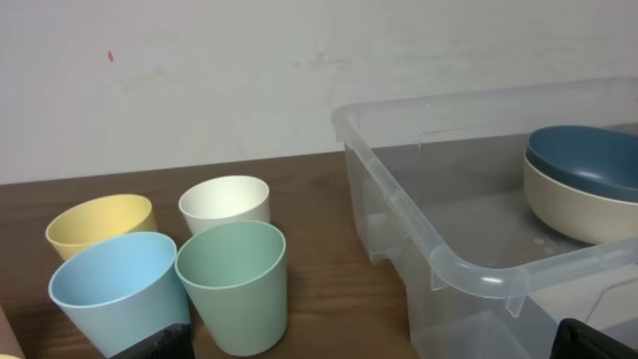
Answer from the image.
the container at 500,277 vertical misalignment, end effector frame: down: 26 millimetres
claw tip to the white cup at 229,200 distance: 303 millimetres
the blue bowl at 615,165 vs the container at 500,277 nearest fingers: the container
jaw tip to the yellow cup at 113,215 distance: 332 millimetres
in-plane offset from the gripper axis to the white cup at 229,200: left: 133 millimetres / down: 81 millimetres
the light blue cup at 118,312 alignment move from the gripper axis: left: 155 millimetres / down: 89 millimetres
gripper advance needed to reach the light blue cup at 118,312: 110 millimetres
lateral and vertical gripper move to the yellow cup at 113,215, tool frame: left: 228 millimetres / down: 81 millimetres
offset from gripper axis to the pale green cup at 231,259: left: 110 millimetres / down: 101 millimetres
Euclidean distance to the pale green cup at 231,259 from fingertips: 239 millimetres
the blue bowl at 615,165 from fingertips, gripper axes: right: 286 millimetres / down: 71 millimetres / forward: 334 millimetres
